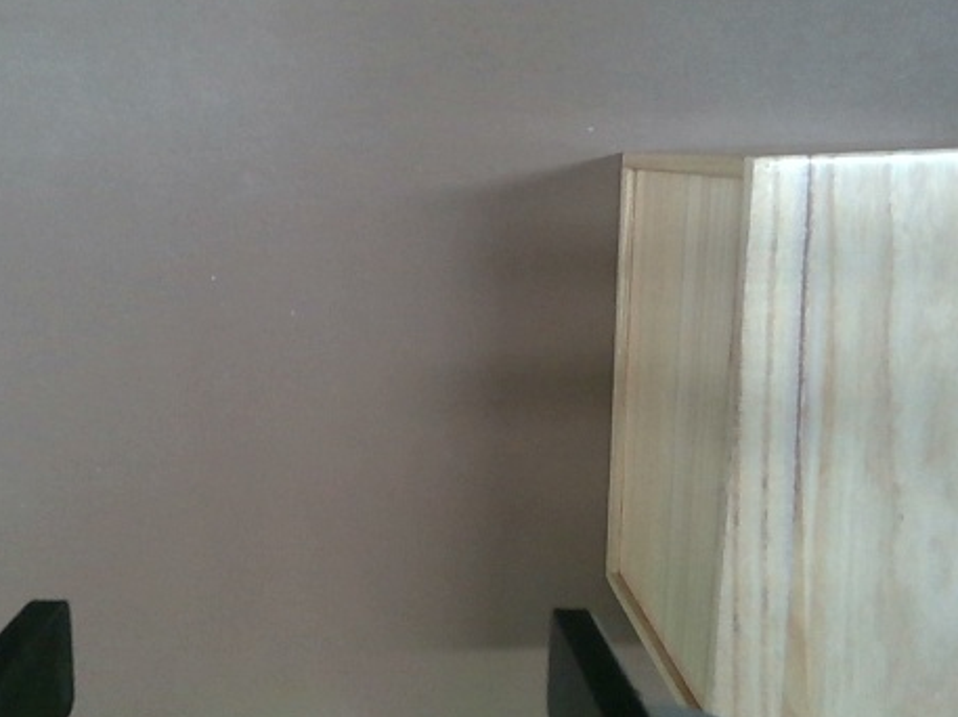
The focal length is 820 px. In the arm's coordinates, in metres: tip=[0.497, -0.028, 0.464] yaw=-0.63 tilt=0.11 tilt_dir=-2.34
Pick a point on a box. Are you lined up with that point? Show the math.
Box: pixel (826, 445)
Where the gripper would land: (358, 308)
Gap right in the image ≈ 0.250 m
Gap up in the image ≈ -0.046 m
Image right, in the arm's axes = (cos(yaw), sin(yaw)) = (cos(-0.63), sin(-0.63)) = (0.808, -0.589)
Image up, in the arm's axes = (-sin(yaw), cos(yaw)) = (0.589, 0.808)
Move = gap right × image right + gap up × image up = 0.250 × (0.808, -0.589) + (-0.046) × (0.589, 0.808) = (0.175, -0.184) m
New position = tip + move = (0.497, -0.028) + (0.175, -0.184) = (0.672, -0.212) m
Length of the move = √(0.175² + (-0.184)²) = 0.254 m
Lined up (within 0.02 m)? 0.254 ≥ 0.02, so no
